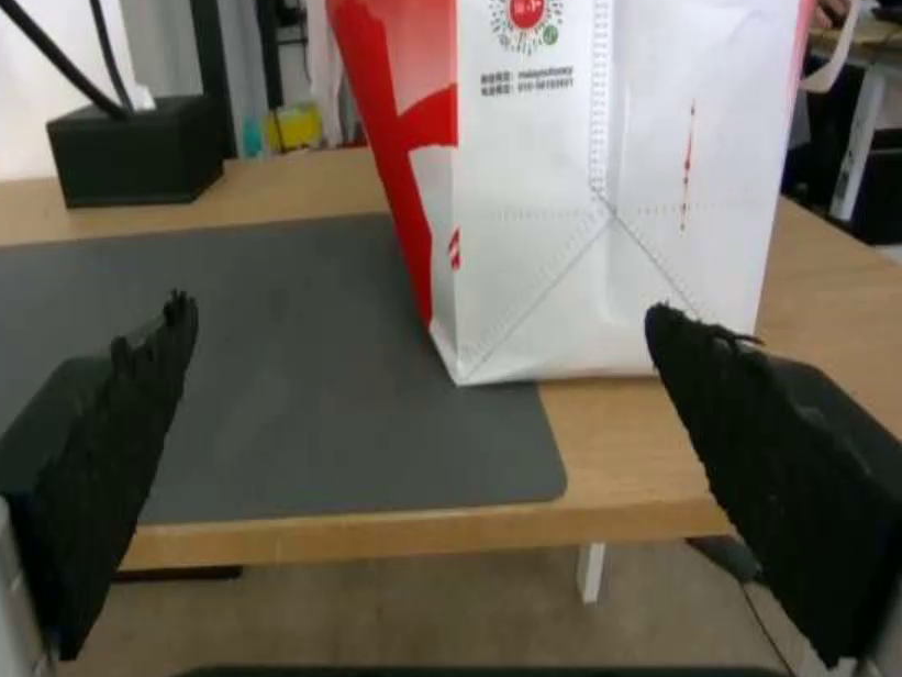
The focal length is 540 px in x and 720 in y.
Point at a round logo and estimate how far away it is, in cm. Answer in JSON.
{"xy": [527, 3], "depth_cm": 32.5}
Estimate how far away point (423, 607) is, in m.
1.219
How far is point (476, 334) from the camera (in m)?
0.389
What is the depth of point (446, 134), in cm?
35.5
